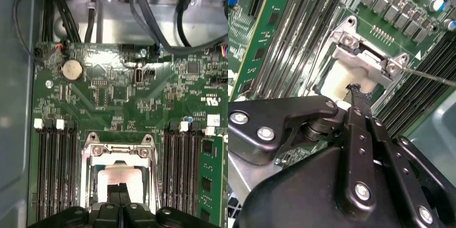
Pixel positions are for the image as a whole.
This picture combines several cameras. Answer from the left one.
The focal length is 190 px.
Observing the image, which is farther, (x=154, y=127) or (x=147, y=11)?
(x=154, y=127)

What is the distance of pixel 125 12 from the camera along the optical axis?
209 mm

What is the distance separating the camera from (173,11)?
211mm

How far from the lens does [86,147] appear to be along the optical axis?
185 millimetres

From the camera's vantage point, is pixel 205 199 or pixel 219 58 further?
pixel 219 58

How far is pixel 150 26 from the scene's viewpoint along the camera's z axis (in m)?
0.149

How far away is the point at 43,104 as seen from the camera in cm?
18.8

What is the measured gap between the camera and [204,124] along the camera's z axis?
0.194 m

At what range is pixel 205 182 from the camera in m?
0.175

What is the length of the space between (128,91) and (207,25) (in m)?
0.119

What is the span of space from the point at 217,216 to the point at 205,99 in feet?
0.352

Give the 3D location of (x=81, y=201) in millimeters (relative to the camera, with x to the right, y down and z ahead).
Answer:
(-33, 87, 184)

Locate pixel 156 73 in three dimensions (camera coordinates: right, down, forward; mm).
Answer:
(43, -41, 194)

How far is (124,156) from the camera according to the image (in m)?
0.183

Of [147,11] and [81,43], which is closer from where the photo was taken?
[147,11]

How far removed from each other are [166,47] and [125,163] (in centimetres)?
11.5

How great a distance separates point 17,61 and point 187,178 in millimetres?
192
